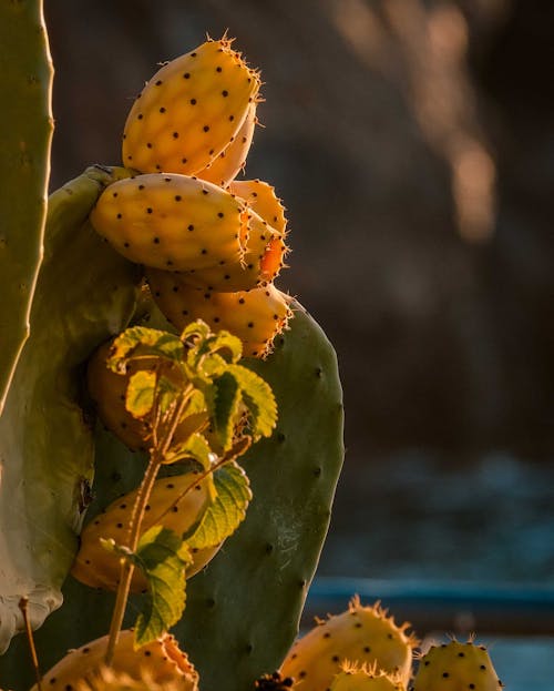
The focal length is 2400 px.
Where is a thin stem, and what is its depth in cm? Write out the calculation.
Location: (135, 528)
Opposite edges: (104, 661), (186, 390)
Apparent span = √((186 − 104)² + (661 − 390)²) = 283 px
Actual span ≈ 11.9 cm
Distance = focal length × actual span ÷ apparent span = 2400 × 11.9 ÷ 283 = 100.9 cm
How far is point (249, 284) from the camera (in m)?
1.22
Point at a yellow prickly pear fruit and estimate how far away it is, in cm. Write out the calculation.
Location: (172, 222)
Opposite edges: (93, 210), (247, 233)
Apparent span = √((247 − 93)² + (233 − 210)²) = 156 px
Actual span ≈ 7.7 cm
Distance = focal length × actual span ÷ apparent span = 2400 × 7.7 ÷ 156 = 118.5 cm
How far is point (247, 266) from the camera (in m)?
1.21
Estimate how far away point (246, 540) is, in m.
1.43
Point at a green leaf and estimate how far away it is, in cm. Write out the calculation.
Location: (161, 582)
Opposite edges: (154, 639), (166, 528)
Apparent span = √((166 − 154)² + (639 − 528)²) = 112 px
Actual span ≈ 4.6 cm
Distance = focal length × actual span ÷ apparent span = 2400 × 4.6 ÷ 112 = 98.6 cm
